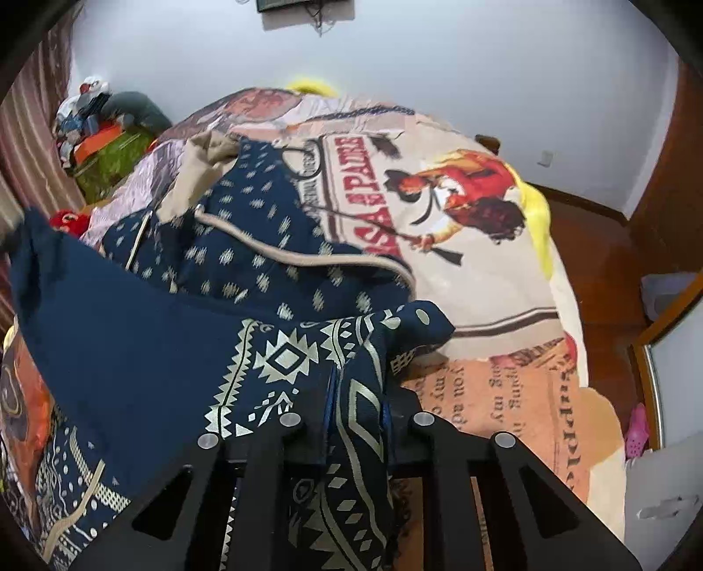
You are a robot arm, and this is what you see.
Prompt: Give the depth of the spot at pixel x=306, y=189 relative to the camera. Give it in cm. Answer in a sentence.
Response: In camera coordinates, the spot at pixel x=306, y=189 has a depth of 25.4 centimeters.

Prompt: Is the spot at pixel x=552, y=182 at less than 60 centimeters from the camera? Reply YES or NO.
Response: NO

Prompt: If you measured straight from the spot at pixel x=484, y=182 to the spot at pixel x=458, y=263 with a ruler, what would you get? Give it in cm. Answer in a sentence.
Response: The Euclidean distance from the spot at pixel x=484, y=182 to the spot at pixel x=458, y=263 measures 13.4 centimeters.

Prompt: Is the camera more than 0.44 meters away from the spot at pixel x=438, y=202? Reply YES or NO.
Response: NO

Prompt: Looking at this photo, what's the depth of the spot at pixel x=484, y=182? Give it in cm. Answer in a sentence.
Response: Looking through the camera, the spot at pixel x=484, y=182 is about 26.8 centimeters away.

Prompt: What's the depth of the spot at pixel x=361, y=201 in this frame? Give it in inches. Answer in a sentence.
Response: The spot at pixel x=361, y=201 lies at roughly 9.9 inches from the camera.

